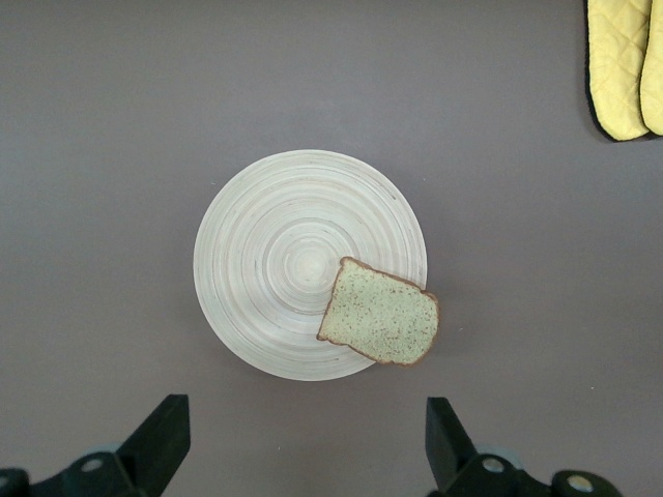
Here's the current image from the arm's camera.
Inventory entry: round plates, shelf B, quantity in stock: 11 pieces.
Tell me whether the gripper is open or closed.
The gripper is open.
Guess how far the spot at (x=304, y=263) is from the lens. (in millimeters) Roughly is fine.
I'd say 542mm.
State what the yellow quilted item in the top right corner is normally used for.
It is normally used to protect hands when holding hot things.
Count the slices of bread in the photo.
There is one slice of bread.
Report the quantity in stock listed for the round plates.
The quantity in stock is 11 pieces.
